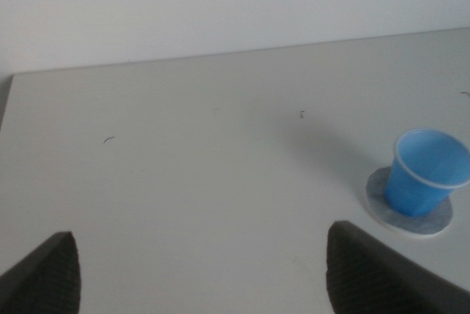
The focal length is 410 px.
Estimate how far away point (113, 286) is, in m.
0.400
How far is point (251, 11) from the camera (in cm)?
55.8
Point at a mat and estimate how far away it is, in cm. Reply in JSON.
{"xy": [383, 210], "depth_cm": 43.1}
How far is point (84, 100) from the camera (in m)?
0.572
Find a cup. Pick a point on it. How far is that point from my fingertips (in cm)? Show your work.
Where the fingertips would meet: at (210, 251), depth ≈ 11.9 cm
Cup: at (428, 170), depth ≈ 40.4 cm
Ahead = object depth - fingertip depth = 40.4 - 11.9 = 28.5 cm
Right of the fingertips ≈ 22.3 cm
Down from the fingertips ≈ -1.2 cm
Total distance = √(ahead² + right² + down²) = √(28.5² + 22.3² + (-1.2)²) = 36.2 cm
